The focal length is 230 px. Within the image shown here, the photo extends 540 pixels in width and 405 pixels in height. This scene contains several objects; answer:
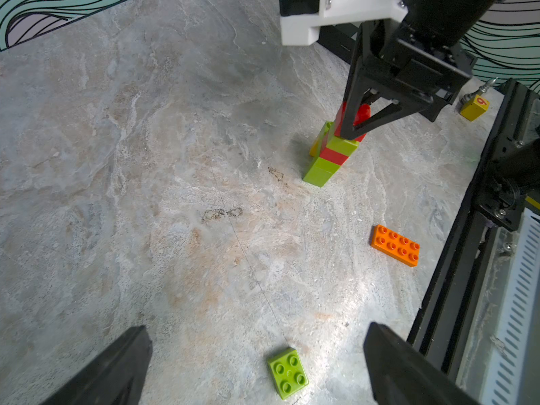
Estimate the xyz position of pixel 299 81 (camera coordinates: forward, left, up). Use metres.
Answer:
(0.437, -0.053, 0.213)

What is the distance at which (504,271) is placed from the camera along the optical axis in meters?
0.352

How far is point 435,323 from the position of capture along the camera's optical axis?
300 millimetres

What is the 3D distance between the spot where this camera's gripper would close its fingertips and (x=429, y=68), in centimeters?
20.9

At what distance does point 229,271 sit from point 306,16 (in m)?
0.252

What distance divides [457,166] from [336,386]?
15.62 inches

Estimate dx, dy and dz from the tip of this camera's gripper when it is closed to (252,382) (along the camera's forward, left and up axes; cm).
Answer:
(14.7, 1.4, -13.0)

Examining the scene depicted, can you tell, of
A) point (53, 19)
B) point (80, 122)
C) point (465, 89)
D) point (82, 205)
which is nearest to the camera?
point (82, 205)

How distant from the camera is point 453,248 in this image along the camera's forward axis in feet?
1.170

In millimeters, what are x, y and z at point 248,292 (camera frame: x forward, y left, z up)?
(274, 27, -103)

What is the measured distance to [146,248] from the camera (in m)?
0.270

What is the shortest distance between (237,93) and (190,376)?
0.386m

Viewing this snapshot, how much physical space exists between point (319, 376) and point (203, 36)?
1.809 ft

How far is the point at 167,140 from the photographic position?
33.4 cm

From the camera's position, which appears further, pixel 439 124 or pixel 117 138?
pixel 439 124

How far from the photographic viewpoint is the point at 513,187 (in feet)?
1.339

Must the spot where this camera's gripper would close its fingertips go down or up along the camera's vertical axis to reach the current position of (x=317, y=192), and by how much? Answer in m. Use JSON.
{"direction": "up", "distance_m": 0.065}

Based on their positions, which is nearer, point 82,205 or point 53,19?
point 82,205

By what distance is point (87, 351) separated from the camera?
0.221m

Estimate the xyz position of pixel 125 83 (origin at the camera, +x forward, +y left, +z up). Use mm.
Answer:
(360, 237, 182)

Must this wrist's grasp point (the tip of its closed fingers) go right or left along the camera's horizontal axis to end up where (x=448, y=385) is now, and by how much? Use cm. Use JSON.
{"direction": "right", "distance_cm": 5.6}

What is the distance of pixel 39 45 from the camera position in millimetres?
359

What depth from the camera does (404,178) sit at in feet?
1.284

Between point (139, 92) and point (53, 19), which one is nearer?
point (139, 92)

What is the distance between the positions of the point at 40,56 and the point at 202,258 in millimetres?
416

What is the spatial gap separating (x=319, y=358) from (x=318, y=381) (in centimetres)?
2.1

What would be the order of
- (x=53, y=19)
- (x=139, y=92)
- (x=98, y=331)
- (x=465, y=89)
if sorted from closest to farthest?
(x=98, y=331) < (x=139, y=92) < (x=53, y=19) < (x=465, y=89)
